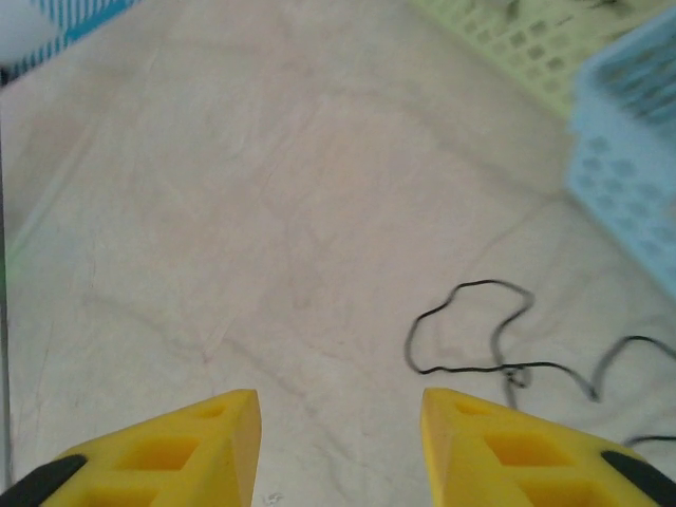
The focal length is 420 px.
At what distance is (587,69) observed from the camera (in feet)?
0.539

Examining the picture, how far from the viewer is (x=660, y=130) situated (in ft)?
0.744

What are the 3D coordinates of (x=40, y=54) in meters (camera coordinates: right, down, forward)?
(-0.368, -0.253, 0.518)

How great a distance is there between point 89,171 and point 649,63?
0.403 metres

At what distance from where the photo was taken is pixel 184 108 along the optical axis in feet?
1.189

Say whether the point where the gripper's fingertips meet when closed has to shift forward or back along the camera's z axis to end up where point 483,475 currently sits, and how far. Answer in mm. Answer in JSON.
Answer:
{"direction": "back", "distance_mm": 34}

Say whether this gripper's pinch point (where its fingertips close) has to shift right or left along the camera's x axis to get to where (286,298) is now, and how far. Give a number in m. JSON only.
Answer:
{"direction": "left", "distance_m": 0.030}

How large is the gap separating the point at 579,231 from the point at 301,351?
16.8cm

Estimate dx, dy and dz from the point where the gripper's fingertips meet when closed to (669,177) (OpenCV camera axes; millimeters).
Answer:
(113, -61, 48)

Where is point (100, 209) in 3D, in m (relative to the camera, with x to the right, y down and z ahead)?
(-0.193, -0.038, 0.342)

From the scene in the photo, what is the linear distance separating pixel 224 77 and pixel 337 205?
18.0 cm

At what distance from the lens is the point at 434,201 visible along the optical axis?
256mm

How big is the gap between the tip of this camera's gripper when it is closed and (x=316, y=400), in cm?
14.4

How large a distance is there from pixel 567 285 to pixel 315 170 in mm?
173

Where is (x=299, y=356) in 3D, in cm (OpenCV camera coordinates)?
(-2.0, 5.9, 24.2)

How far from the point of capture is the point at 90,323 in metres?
0.298

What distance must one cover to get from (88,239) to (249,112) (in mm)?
166

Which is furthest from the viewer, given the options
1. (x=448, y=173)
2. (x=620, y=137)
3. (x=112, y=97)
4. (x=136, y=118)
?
(x=112, y=97)

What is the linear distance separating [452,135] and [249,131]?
156 millimetres

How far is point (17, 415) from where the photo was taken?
285 mm

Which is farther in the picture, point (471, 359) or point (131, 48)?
point (131, 48)

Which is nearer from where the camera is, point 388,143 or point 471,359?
point 471,359

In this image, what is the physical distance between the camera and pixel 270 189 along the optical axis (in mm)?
297

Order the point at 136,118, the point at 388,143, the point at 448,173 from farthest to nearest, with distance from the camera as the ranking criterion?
the point at 136,118 → the point at 388,143 → the point at 448,173

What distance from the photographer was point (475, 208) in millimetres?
246

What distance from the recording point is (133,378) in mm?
269

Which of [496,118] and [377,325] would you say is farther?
[496,118]
